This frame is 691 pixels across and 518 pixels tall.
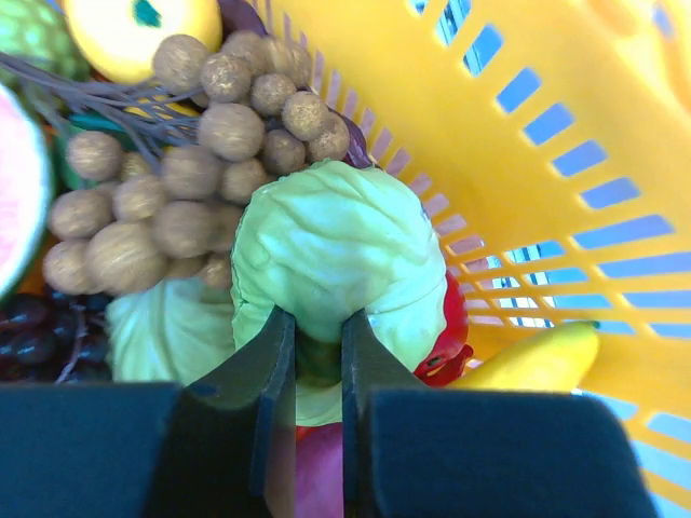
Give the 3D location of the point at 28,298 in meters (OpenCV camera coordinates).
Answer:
(-0.160, 0.022, 0.211)

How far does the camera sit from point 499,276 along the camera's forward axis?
0.771ft

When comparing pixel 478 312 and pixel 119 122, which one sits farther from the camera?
pixel 478 312

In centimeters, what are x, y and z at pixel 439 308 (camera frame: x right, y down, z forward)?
(3.5, 1.9, 15.0)

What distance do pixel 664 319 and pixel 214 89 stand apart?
0.200m

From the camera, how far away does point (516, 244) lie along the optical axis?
0.201m

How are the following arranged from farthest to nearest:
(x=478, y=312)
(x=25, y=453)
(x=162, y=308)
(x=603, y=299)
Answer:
(x=478, y=312)
(x=162, y=308)
(x=603, y=299)
(x=25, y=453)

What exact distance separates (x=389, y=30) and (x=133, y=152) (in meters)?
0.133

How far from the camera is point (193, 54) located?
0.621ft

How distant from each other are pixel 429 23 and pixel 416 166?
3.24 inches

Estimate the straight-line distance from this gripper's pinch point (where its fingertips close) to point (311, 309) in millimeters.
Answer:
28

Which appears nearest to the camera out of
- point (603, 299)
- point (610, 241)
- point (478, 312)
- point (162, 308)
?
point (610, 241)

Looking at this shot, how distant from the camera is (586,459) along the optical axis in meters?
0.030

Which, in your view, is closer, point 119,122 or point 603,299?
point 603,299

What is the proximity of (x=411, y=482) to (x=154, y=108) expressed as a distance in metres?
0.226

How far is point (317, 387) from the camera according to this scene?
0.131 metres

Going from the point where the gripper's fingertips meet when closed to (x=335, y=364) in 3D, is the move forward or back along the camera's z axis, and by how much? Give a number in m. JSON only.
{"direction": "back", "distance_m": 0.021}

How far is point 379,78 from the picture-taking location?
0.672 feet

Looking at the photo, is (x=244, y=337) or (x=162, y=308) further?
(x=162, y=308)

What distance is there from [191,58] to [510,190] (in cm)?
15.3

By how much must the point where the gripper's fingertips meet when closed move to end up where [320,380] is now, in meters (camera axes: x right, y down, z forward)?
(0.000, 0.019, -0.019)

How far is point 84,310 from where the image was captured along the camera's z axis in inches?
9.11

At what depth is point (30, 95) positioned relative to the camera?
0.201 meters

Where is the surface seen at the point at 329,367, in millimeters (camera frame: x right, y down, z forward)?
(-4, 34, 128)

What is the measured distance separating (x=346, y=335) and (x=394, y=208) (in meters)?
0.048

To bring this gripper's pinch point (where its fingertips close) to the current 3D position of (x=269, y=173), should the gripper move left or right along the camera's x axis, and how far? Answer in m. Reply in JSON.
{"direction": "left", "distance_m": 0.027}

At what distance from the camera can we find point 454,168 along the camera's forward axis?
0.664 feet
